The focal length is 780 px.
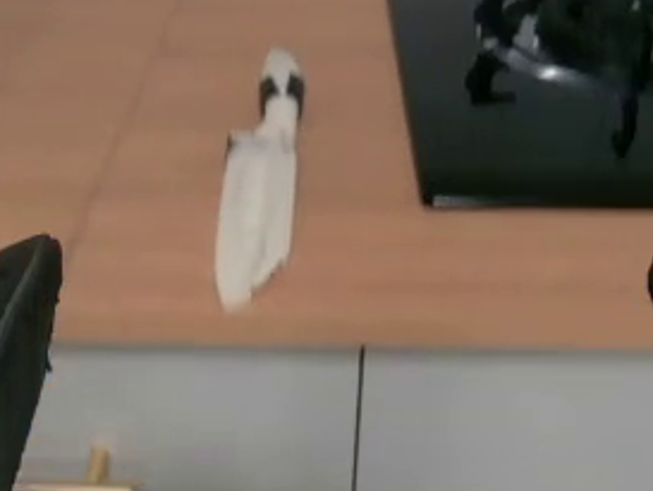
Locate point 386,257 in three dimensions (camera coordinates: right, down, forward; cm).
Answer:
(3.0, 0.6, 41.2)

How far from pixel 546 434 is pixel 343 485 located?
0.398ft

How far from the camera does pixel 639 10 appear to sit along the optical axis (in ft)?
2.03

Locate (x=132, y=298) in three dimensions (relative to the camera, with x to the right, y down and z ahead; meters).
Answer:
(-0.096, 0.026, 0.383)

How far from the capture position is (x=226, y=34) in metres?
0.62

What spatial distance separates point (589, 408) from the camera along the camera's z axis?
1.342 ft

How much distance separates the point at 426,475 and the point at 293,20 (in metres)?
0.38

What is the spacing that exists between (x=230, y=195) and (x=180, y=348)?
0.305 feet

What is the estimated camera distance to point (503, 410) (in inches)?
16.25

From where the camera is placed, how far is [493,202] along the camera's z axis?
44.7 cm

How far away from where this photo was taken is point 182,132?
499mm

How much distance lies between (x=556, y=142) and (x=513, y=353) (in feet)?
0.56

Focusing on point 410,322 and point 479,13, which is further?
point 479,13

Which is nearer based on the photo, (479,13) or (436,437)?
(436,437)

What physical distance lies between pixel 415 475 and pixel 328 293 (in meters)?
0.13

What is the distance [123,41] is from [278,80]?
15.6cm

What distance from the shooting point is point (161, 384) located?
403 millimetres

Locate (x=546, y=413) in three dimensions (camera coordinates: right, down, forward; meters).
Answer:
(0.116, 0.089, 0.413)

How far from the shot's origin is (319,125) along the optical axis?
510 mm

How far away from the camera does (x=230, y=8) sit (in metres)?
0.66
